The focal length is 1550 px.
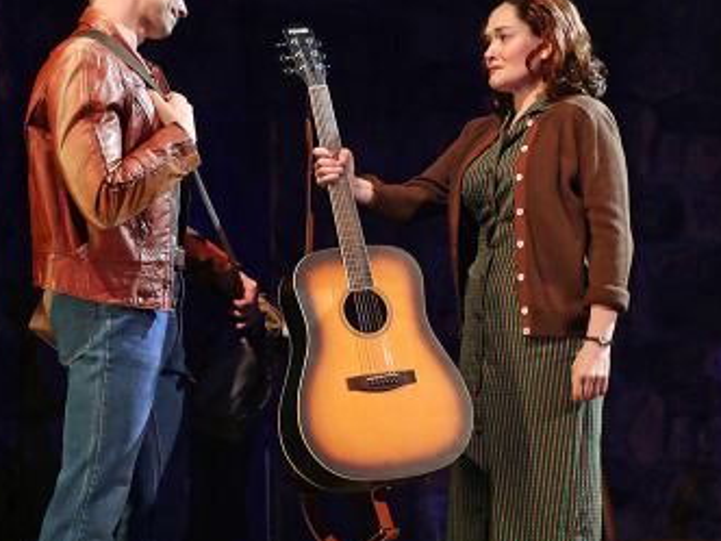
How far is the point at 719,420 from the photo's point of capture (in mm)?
5873

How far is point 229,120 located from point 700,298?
6.25ft

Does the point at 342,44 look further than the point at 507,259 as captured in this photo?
Yes

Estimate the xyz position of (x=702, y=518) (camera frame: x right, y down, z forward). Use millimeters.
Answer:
(1283, 929, 5817)

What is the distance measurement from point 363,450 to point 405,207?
71 centimetres

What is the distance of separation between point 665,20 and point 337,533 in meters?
2.33

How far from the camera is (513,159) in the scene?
3395 millimetres

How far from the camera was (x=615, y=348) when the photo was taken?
228 inches

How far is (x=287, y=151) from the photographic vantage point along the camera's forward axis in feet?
18.5

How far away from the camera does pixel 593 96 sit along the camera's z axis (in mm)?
3480

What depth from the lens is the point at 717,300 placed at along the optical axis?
19.5ft

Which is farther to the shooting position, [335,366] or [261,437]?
[261,437]

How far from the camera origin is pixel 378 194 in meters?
3.58

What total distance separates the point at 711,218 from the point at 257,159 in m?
1.75

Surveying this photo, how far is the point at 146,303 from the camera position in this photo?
9.77 ft

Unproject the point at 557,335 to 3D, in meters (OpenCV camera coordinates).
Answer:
(0.41, 0.14, 3.27)

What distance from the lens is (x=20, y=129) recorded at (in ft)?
18.2

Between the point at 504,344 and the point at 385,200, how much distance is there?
1.53 feet

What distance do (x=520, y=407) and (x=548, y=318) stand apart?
206 millimetres

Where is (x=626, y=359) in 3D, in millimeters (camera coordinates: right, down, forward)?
(995, 334, 5819)

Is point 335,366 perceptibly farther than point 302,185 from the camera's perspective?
No
